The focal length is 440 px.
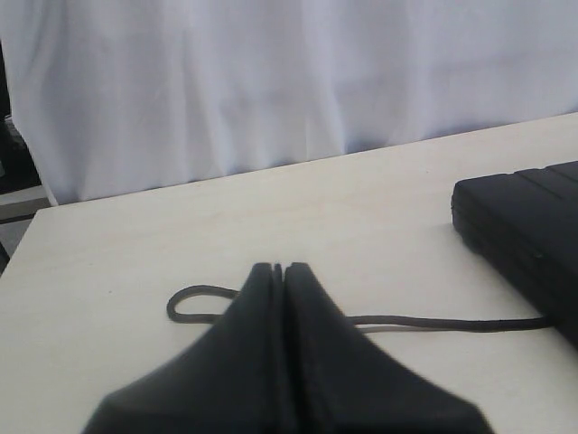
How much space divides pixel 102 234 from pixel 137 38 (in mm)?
252

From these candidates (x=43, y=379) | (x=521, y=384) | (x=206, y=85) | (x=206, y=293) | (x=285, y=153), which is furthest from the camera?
(x=285, y=153)

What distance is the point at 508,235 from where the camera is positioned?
15.42 inches

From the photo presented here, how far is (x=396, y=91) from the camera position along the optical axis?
693 millimetres

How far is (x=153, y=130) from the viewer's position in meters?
0.626

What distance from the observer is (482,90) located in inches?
28.50

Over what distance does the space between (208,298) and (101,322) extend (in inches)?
3.96

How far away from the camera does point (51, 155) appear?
61.8cm

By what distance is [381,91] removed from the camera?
2.257ft

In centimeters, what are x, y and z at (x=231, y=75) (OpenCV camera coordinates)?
(-7.7, -16.8, 61.8)

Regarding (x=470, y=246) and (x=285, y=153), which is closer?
(x=470, y=246)

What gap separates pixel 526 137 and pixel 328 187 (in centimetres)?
33.8

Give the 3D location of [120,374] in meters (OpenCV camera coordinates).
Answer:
(-0.136, 0.145, 0.366)

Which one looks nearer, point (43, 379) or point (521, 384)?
point (521, 384)

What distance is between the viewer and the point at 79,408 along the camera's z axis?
34.1 cm

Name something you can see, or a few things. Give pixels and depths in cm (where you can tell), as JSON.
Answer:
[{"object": "cord", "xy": [433, 322]}, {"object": "case", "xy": [533, 227], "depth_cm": 38.2}]

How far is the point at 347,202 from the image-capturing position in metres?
0.585

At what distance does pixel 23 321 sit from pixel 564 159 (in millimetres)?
694
